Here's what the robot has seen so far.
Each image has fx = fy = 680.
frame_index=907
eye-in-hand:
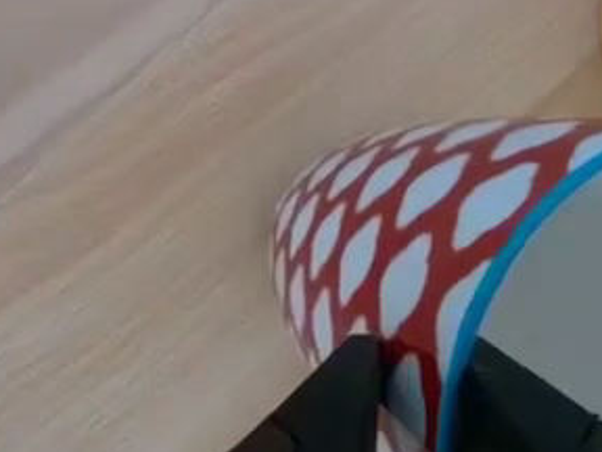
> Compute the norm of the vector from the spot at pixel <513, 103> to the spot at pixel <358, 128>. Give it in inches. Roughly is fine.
Approx. 2 inches
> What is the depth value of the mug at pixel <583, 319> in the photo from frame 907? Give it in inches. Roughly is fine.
Approx. 6 inches
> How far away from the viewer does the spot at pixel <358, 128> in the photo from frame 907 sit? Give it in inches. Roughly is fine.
Approx. 8 inches
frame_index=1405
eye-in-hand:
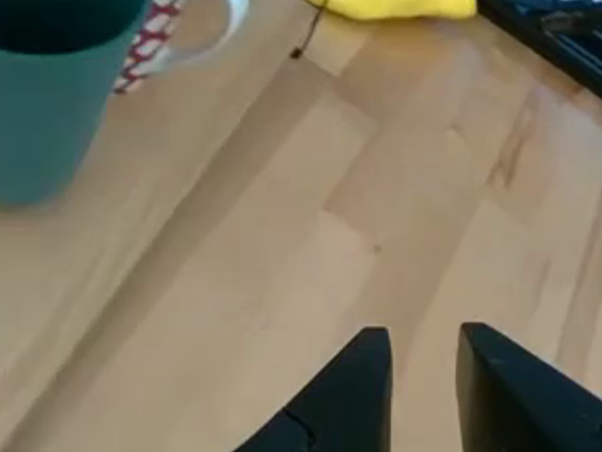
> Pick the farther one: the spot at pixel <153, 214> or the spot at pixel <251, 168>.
The spot at pixel <251, 168>
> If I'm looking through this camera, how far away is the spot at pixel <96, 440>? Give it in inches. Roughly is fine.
Approx. 13 inches
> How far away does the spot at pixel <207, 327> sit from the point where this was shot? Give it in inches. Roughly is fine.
Approx. 15 inches
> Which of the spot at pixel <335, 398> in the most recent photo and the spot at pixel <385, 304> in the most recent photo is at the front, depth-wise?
The spot at pixel <335, 398> in the most recent photo
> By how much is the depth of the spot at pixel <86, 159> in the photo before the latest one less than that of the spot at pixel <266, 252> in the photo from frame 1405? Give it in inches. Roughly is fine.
9 inches
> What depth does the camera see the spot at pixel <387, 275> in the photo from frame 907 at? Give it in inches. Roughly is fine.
Approx. 4 inches
